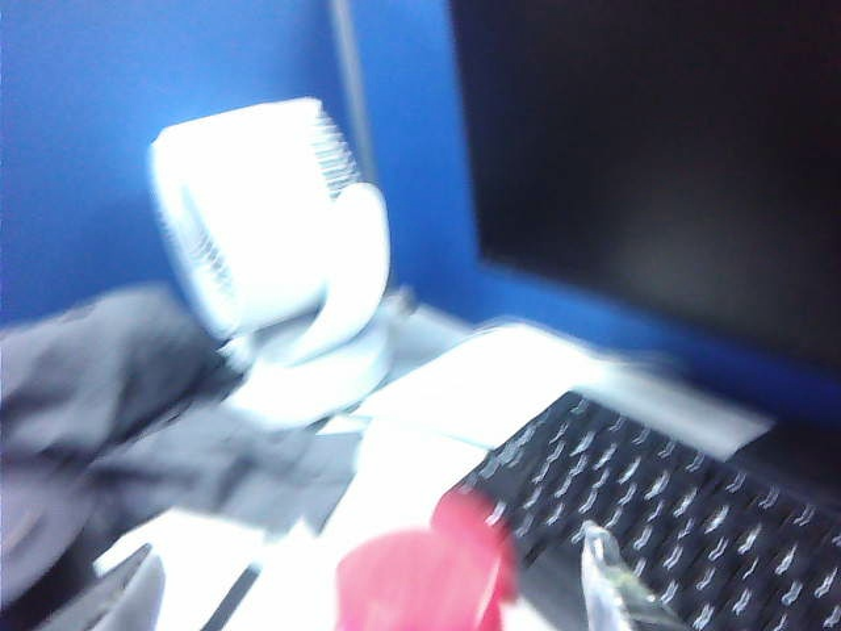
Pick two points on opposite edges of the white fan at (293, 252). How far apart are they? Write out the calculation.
Physical span ~ 20.8 cm
Edges: (189, 294), (386, 216)
Span in pixels = sqrt((386 - 189)**2 + (294 - 216)**2) = 212 px
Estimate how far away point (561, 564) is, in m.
0.339
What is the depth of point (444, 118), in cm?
63.0
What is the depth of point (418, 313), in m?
0.795
